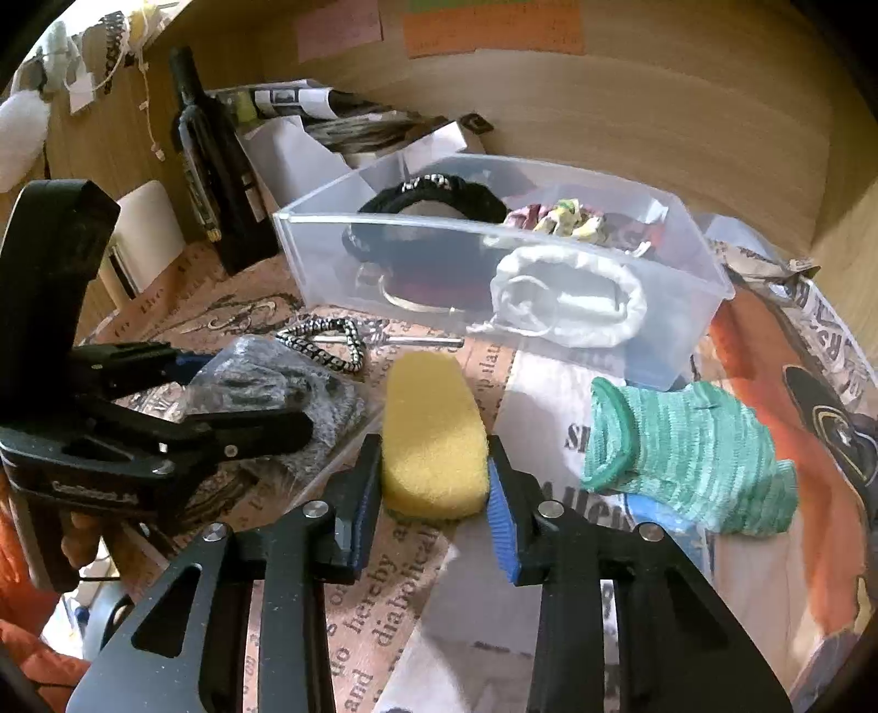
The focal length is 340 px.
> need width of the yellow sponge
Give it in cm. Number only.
3.6
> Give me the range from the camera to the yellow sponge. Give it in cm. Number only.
11.4
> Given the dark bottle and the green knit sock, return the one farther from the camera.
dark bottle
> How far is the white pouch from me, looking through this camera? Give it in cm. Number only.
14.9
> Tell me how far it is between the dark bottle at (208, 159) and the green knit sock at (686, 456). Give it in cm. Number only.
43.3
